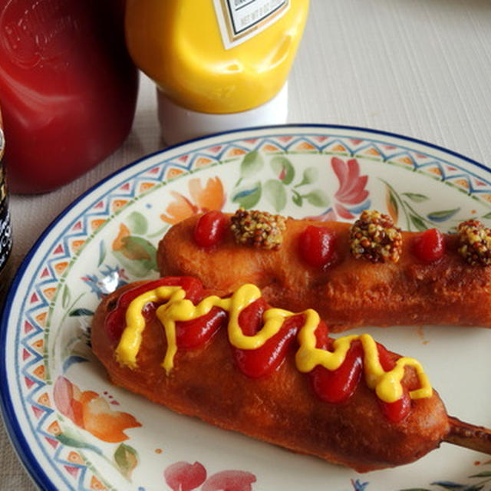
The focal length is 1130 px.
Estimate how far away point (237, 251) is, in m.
0.374
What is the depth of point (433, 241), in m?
0.370
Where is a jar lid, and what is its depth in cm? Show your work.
Location: (215, 123)
Edge pixels: (160, 123), (286, 111)
Apparent size = √((286 − 160)² + (123 − 111)²) = 127 px
Actual size ≈ 4.9 cm
Depth = focal length × actual size / apparent size = 1130 × 4.9 / 127 = 43.6 cm
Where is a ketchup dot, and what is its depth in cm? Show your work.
Location: (317, 245)
Edge pixels: (314, 225), (319, 266)
Apparent size = √((319 − 314)² + (266 − 225)²) = 41 px
Actual size ≈ 1.4 cm
Depth = focal length × actual size / apparent size = 1130 × 1.4 / 41 = 38.6 cm
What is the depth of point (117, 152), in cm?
45.5
